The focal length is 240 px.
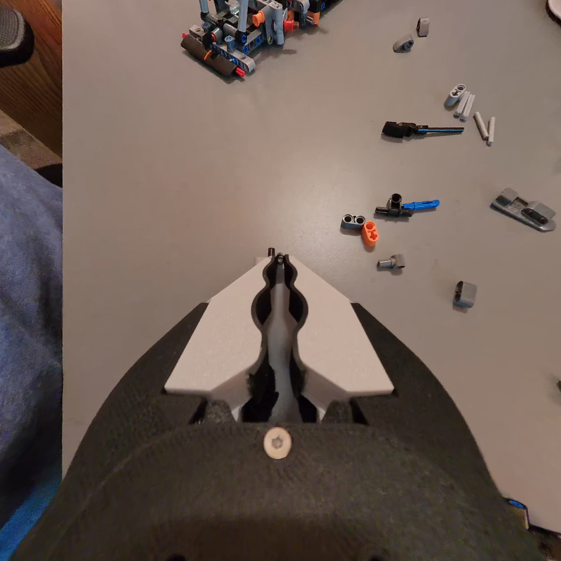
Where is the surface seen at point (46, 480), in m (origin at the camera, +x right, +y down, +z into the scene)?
(-0.147, 0.125, 0.147)

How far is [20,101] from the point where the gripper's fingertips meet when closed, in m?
0.714

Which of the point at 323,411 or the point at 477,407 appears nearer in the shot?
the point at 323,411

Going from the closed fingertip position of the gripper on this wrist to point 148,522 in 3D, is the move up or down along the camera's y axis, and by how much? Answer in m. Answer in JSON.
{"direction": "down", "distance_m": 0.055}

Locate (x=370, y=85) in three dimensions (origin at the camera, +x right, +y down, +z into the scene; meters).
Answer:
(0.077, -0.167, 0.201)

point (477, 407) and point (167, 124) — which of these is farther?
point (167, 124)

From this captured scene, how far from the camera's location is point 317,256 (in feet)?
0.532

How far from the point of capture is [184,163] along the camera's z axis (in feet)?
0.641

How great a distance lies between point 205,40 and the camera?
0.211 m

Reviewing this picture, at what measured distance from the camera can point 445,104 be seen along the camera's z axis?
0.187 meters

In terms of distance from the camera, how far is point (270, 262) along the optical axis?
12.4 cm

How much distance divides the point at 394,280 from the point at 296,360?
10.8cm

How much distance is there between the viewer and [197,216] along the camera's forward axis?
0.180 meters

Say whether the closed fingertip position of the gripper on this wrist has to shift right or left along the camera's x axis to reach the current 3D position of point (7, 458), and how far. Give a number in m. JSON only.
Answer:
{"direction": "left", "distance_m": 0.146}

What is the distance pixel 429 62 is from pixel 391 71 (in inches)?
1.29

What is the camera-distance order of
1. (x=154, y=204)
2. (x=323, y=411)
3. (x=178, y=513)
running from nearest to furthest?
(x=178, y=513), (x=323, y=411), (x=154, y=204)

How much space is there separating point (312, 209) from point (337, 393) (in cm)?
13.7

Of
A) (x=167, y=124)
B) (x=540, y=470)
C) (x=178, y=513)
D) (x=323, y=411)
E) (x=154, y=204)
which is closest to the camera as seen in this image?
(x=178, y=513)

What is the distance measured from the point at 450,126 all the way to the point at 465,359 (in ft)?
0.569

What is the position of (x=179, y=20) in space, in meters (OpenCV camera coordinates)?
(-0.107, -0.275, 0.249)

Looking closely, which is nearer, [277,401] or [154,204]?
[277,401]

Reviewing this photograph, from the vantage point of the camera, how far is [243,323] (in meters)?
0.084

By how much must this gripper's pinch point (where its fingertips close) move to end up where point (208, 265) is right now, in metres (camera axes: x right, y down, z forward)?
(-0.052, 0.004, 0.015)

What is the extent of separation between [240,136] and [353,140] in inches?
3.65

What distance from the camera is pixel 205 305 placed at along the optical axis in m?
0.093

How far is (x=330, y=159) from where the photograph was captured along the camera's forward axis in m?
0.184

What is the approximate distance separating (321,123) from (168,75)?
161 millimetres
